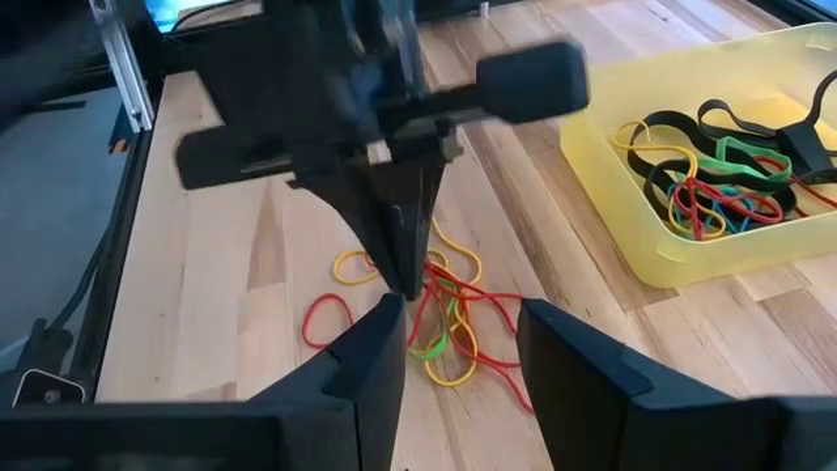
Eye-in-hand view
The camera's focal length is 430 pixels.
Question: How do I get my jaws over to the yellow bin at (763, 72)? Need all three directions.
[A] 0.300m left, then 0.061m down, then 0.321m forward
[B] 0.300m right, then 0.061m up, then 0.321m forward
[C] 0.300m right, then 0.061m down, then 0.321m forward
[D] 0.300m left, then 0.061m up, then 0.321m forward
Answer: B

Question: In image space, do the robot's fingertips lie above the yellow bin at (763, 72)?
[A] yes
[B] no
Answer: B

